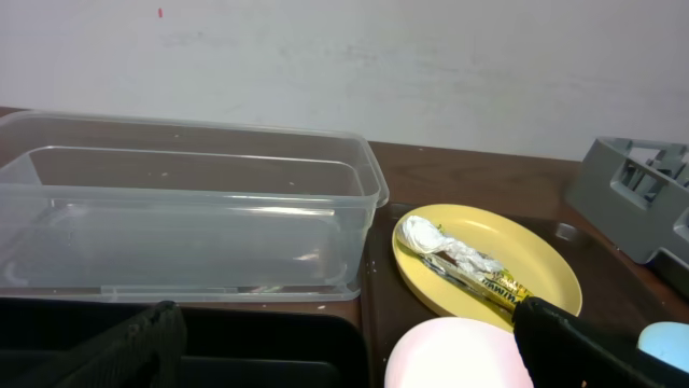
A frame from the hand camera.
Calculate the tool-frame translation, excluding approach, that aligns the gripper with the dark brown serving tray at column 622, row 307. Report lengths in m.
0.278 m right, 0.183 m down

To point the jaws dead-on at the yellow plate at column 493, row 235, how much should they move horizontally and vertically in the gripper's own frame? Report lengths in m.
0.172 m right, 0.151 m down

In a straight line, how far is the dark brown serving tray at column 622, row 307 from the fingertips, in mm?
385 mm

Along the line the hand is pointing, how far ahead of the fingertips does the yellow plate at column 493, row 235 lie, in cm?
27.7 cm

